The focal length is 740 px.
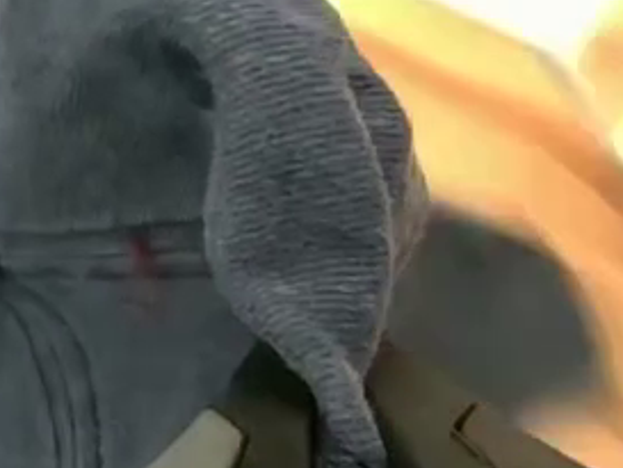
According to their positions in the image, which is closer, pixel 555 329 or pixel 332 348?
pixel 332 348

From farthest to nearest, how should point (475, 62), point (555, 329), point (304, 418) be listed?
1. point (475, 62)
2. point (555, 329)
3. point (304, 418)

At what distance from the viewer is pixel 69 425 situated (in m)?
0.146

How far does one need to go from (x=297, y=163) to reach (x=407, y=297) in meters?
0.338

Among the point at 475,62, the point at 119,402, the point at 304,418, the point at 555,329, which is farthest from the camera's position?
the point at 475,62

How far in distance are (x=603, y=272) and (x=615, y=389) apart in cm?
5.5

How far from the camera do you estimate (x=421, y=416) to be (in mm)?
74

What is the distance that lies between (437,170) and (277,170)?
0.357 meters

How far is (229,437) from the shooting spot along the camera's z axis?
2.66 inches

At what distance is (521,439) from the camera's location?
0.230 feet

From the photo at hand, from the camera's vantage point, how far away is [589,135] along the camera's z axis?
391 millimetres

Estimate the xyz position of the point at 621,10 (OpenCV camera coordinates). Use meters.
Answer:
(0.163, -0.118, 0.401)

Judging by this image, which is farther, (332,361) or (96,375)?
(96,375)

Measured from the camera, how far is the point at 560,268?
0.380 metres

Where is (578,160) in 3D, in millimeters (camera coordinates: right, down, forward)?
(137, -38, 391)

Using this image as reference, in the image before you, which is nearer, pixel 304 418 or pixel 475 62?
pixel 304 418

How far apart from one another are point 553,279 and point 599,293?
0.023 m

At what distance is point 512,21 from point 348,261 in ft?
1.265

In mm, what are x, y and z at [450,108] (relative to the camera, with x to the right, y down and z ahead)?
(81, -74, 442)

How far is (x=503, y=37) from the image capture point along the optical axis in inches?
17.16

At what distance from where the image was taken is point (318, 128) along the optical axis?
9.1 centimetres

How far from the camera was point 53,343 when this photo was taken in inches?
5.85

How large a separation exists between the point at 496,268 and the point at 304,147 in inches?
12.74
